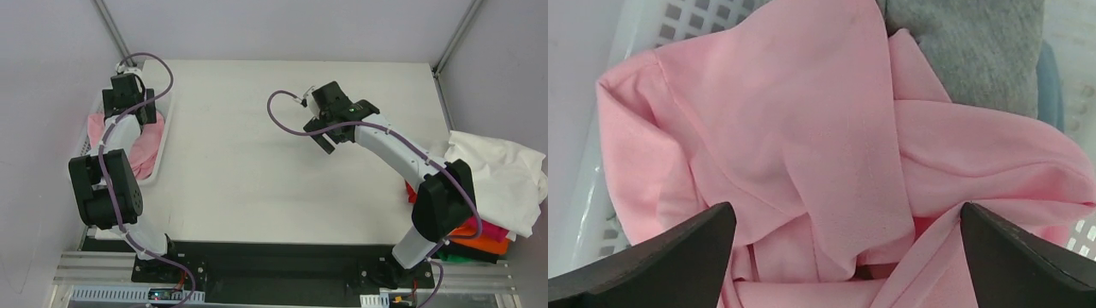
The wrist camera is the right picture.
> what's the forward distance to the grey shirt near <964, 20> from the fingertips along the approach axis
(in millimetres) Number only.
72
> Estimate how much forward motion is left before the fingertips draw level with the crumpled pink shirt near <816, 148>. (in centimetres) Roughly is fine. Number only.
3
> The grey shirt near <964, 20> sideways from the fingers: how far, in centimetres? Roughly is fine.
right: 5
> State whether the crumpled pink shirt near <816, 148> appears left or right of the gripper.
left
